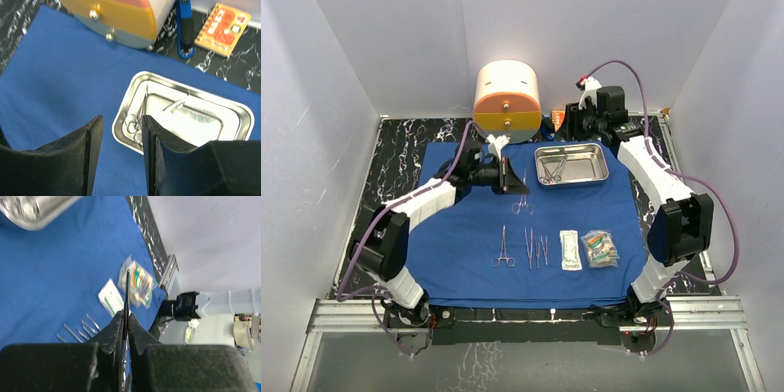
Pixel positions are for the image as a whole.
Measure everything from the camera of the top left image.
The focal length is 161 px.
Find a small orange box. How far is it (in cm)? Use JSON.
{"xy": [222, 28], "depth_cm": 35.1}
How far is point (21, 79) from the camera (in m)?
0.48
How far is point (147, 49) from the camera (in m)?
0.38
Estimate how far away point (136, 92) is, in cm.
37.9
